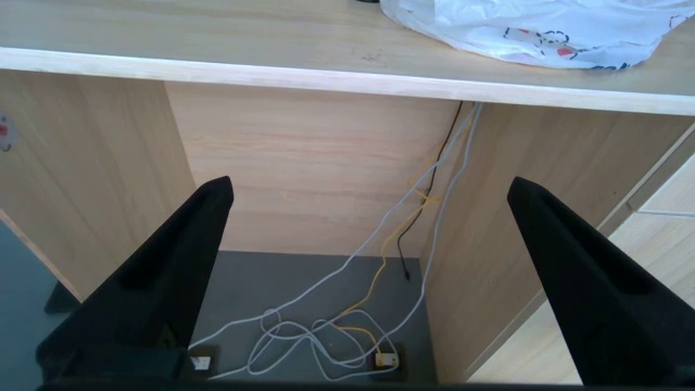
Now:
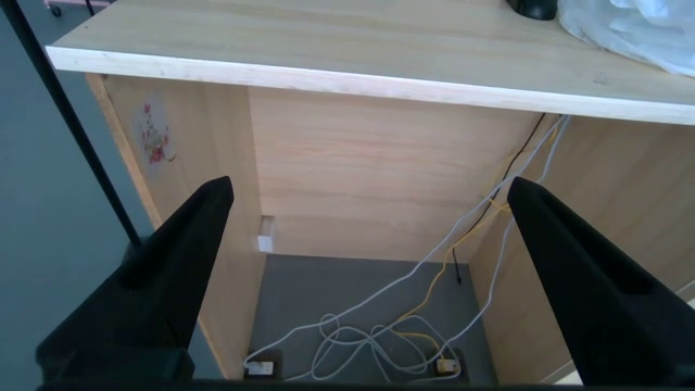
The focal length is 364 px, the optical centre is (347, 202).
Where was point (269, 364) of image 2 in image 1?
[206, 359]
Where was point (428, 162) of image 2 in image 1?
[356, 155]
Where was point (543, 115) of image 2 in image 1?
[461, 104]
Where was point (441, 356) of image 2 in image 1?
[377, 349]
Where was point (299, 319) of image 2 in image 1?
[240, 314]
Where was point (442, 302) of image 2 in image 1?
[387, 297]
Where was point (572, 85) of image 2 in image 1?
[330, 58]
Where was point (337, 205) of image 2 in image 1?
[274, 200]
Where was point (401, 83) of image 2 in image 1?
[143, 59]
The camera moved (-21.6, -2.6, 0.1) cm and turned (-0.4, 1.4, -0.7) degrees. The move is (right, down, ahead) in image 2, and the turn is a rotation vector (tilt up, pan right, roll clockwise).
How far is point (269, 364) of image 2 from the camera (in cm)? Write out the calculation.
Same point in image 1: (206, 359)
Lens distortion: small
Without the rotation = (206, 359) rotated by (0.4, -1.4, 0.7) degrees = (194, 356)
Parallax in x = 194 - 269 = -75 px
Pixels from centre = 194 - 347 = -153 px
Depth = (focal length * move right - pixels from centre * move ahead) / parallax = (364 * (-21.6) - (-153) * 0.1) / (-75) = (-7862.4 - (-15.3)) / (-75) = -7847.1 / (-75) = 104.6 cm
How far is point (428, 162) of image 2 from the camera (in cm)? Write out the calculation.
Same point in image 1: (356, 155)
Lens distortion: small
Without the rotation = (356, 155) rotated by (0.4, -1.4, 0.7) degrees = (348, 152)
Parallax in x = 348 - 428 = -80 px
Pixels from centre = 348 - 347 = 1 px
Depth = (focal length * move right - pixels from centre * move ahead) / parallax = (364 * (-21.6) - 1 * 0.1) / (-80) = (-7862.4 - 0.1) / (-80) = -7862.5 / (-80) = 98.3 cm
